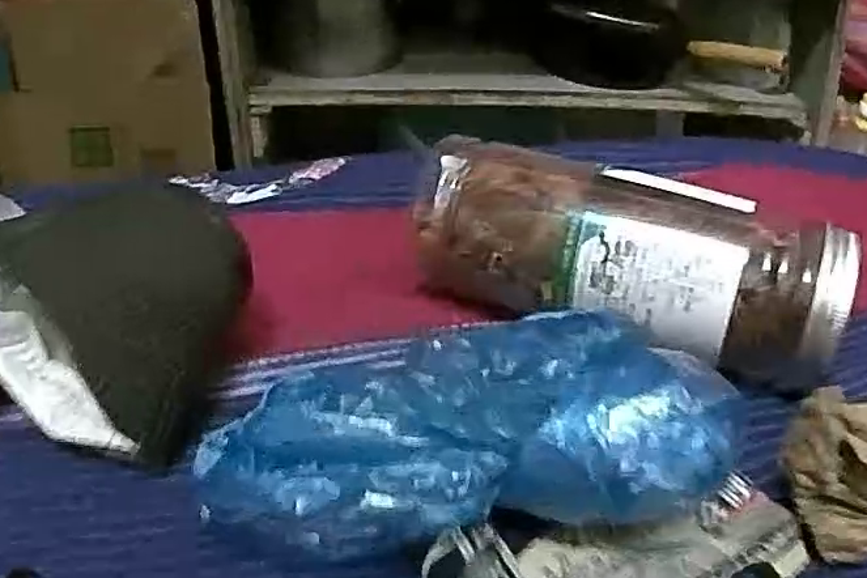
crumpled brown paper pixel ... 866,455
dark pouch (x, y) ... 139,309
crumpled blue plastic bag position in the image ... 467,436
